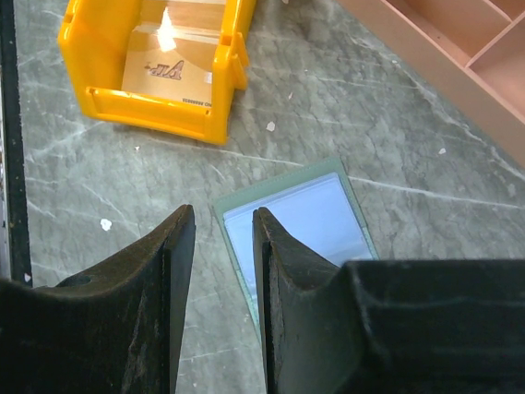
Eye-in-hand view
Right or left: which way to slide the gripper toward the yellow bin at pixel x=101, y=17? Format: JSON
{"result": "left"}
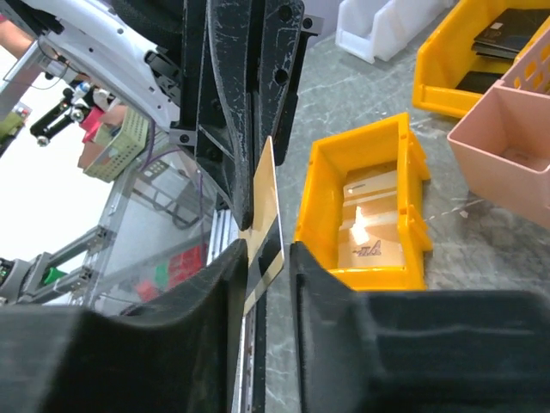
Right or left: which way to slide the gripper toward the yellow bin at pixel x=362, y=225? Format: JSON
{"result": "right"}
